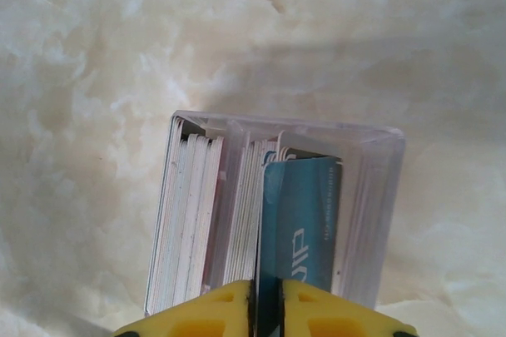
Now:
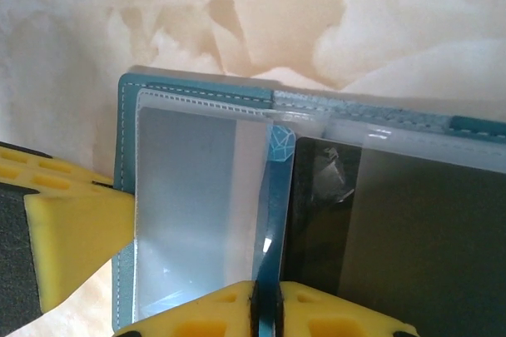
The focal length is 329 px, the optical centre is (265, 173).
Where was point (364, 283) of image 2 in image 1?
out of view
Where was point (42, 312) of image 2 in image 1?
out of view
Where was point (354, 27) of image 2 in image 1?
out of view
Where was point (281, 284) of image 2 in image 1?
on the gripper
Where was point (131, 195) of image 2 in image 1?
out of view
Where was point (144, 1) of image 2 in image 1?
out of view
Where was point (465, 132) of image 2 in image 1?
out of view
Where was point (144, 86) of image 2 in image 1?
out of view
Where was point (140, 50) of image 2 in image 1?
out of view
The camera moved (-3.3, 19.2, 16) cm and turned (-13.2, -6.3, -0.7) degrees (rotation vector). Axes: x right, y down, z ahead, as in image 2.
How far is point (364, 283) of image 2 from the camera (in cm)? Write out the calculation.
In image 1: out of view, so can't triangulate
Depth by eye ≈ 8.0 cm
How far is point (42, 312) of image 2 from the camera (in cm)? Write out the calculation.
In image 1: out of view, so can't triangulate
Depth by eye ≈ 9.1 cm
